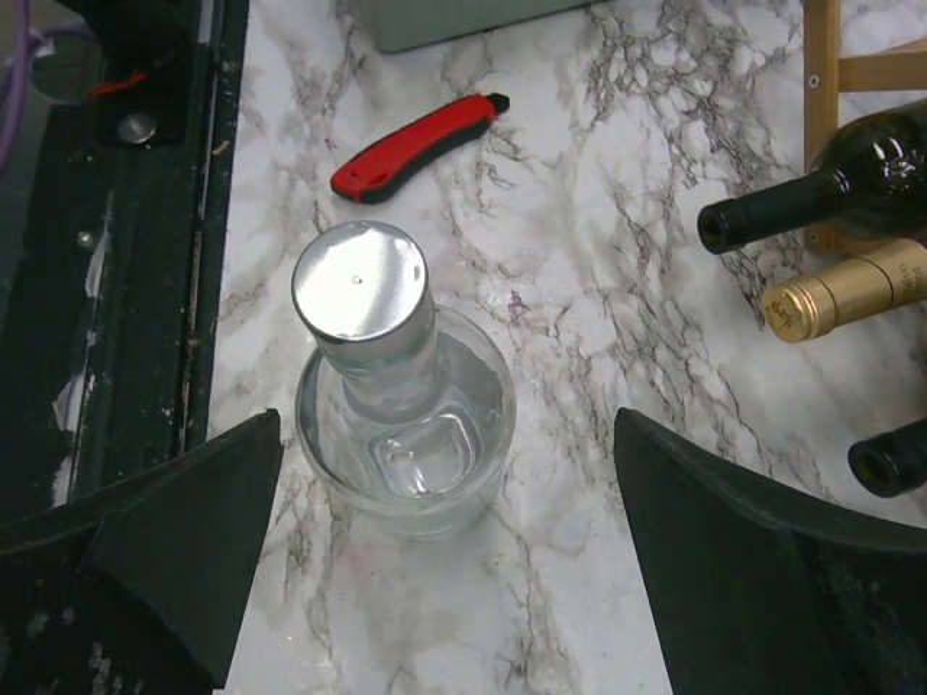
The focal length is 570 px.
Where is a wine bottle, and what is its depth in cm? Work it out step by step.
Location: (884, 278)
Edge pixels: (840, 260), (860, 318)
Span in the image = √((860 − 840)² + (318 − 260)²) = 61 px
Physical span ≈ 2.7 cm
Distance = focal length × physical span ÷ span in the image = 570 × 2.7 ÷ 61 = 25.2 cm
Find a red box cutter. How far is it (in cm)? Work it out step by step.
Location: (374, 174)
Edge pixels: (407, 125), (431, 160)
Span in the image = √((431 − 407)² + (160 − 125)²) = 42 px
Physical span ≈ 3.2 cm
Distance = focal length × physical span ÷ span in the image = 570 × 3.2 ÷ 42 = 43.4 cm
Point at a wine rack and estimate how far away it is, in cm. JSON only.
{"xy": [895, 68], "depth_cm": 31.6}
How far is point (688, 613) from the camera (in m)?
0.099
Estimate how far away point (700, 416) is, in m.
0.368
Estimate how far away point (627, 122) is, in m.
0.456
